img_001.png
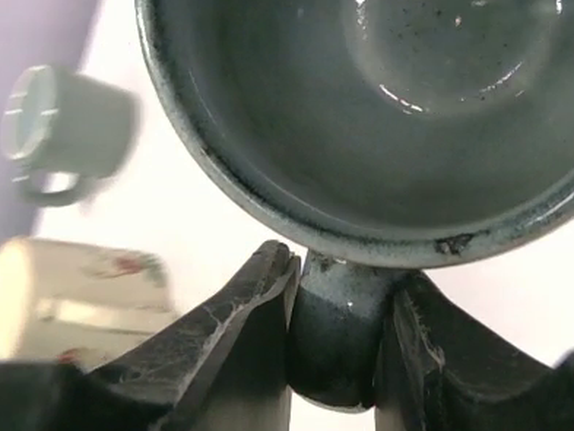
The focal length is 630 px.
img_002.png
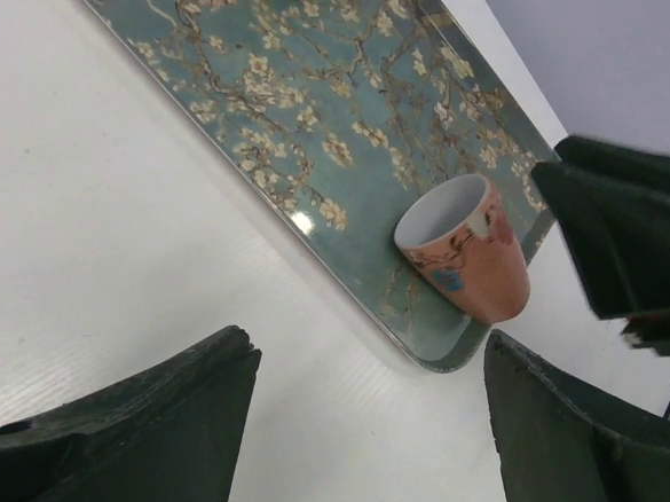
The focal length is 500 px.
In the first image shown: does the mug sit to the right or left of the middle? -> left
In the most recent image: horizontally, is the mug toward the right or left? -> right
